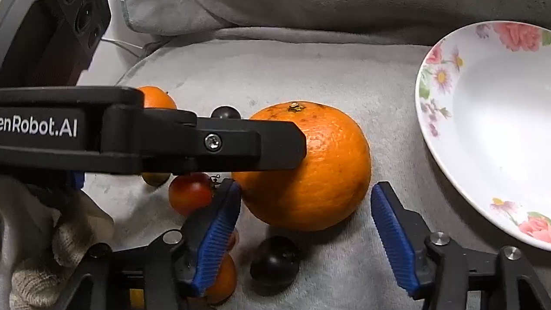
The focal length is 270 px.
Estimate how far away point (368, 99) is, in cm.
19.1
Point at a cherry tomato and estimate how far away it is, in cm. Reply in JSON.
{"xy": [190, 191], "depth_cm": 15.2}
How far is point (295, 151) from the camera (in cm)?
10.3
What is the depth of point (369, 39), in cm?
24.2
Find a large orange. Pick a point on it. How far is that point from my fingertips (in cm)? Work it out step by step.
Where the fingertips would meet: pixel (306, 190), depth ~ 12.9 cm
Large orange: pixel (318, 195), depth ~ 10.5 cm
Ahead = object depth - fingertip depth = 10.5 - 12.9 = -2.4 cm
Right of the fingertips ~ 0.5 cm
Down from the fingertips ~ -0.5 cm
Distance = sqrt(ahead**2 + right**2 + down**2) = sqrt((-2.4)**2 + 0.5**2 + (-0.5)**2) = 2.5 cm
